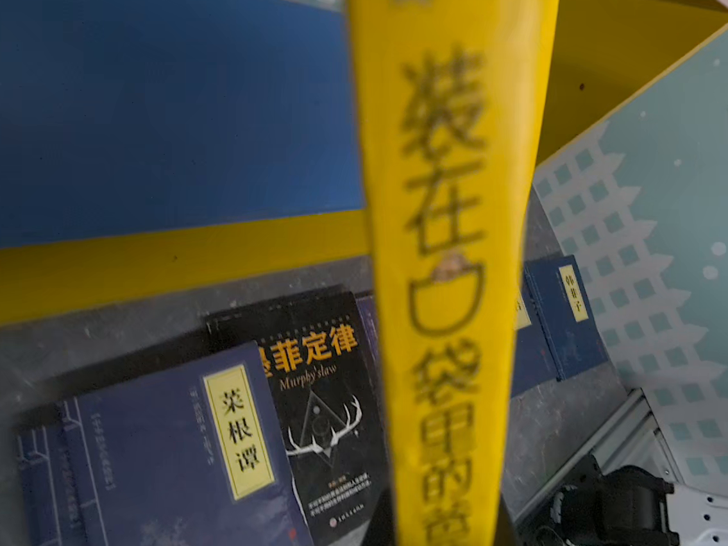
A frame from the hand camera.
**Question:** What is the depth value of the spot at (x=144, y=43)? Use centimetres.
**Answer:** I'd say 33.5cm.

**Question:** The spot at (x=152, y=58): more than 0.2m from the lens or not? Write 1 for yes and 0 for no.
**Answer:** 1

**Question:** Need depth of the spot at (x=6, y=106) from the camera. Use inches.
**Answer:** I'd say 11.1in.

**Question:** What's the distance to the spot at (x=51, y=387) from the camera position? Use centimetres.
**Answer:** I'd say 36.8cm.

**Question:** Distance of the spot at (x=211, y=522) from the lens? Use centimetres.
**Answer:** About 34.4cm.

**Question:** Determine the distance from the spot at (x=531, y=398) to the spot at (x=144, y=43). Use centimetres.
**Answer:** Roughly 56.2cm in a straight line.

